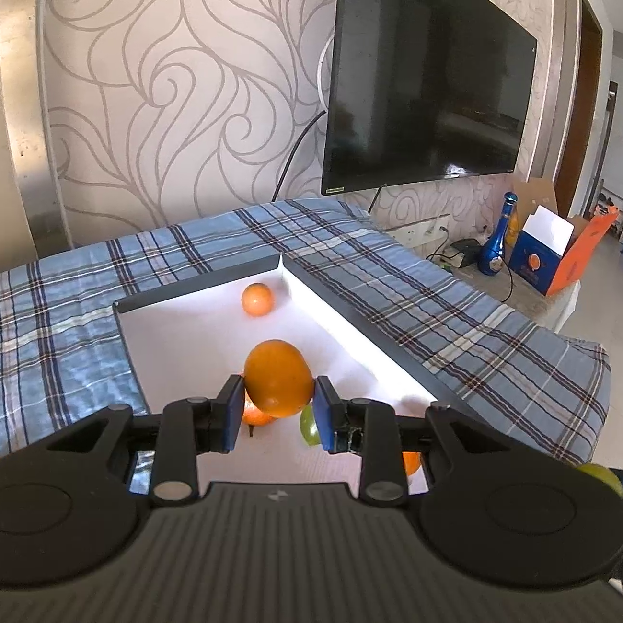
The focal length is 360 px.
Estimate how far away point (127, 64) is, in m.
0.41
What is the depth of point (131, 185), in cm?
52.2
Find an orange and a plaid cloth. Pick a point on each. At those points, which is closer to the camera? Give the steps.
Orange: pixel (276, 373), depth ~ 14.2 cm
Plaid cloth: pixel (20, 353), depth ~ 27.7 cm
Comparison: 14.2 < 27.7
Answer: orange
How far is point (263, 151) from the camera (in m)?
0.62
